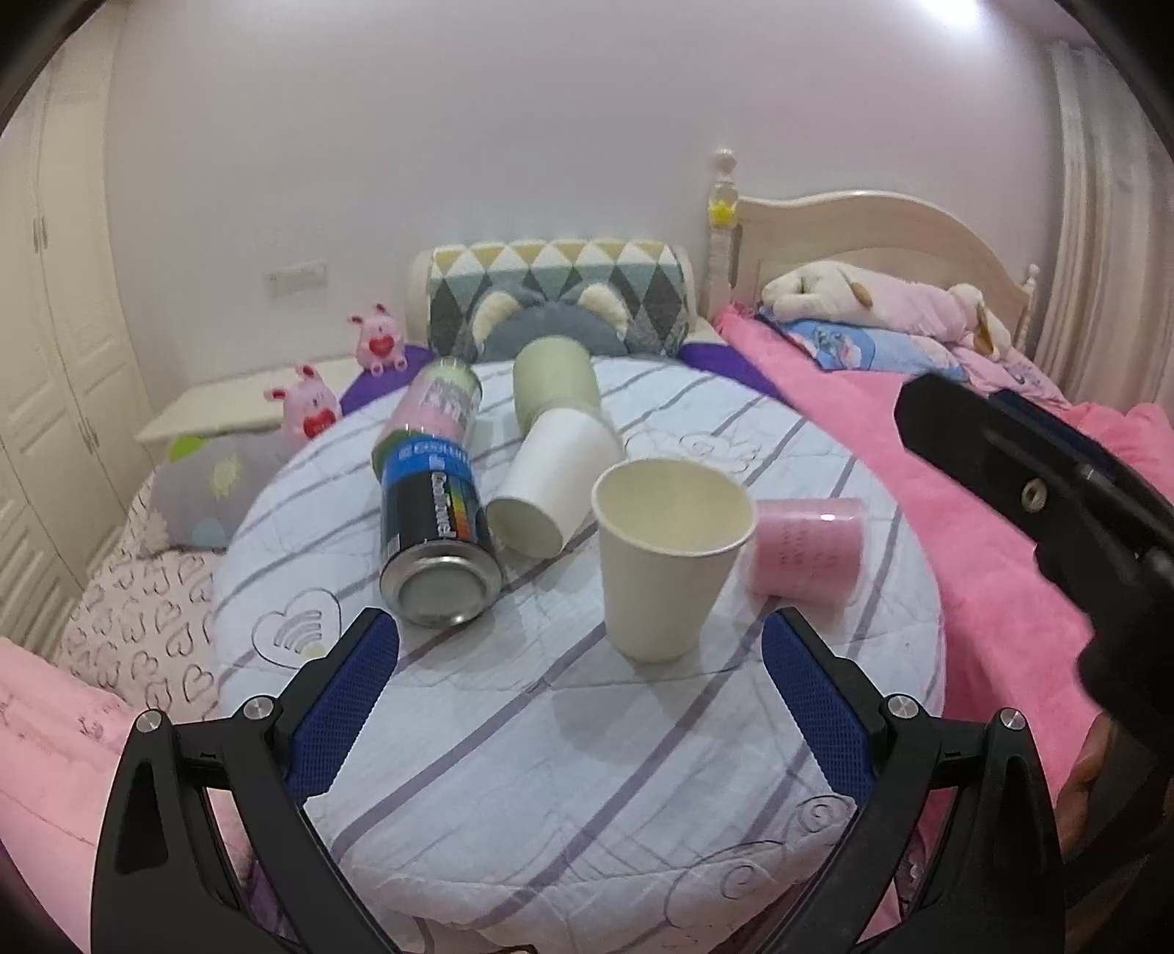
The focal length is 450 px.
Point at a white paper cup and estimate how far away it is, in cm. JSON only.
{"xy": [540, 505], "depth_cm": 24.9}
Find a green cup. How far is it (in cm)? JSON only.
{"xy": [552, 369], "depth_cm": 36.9}
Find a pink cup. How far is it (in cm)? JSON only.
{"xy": [808, 544], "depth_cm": 21.7}
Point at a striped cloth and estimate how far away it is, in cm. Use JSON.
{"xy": [540, 789], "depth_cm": 16.1}
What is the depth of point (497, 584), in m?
0.227
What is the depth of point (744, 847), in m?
0.133
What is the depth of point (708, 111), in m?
0.897
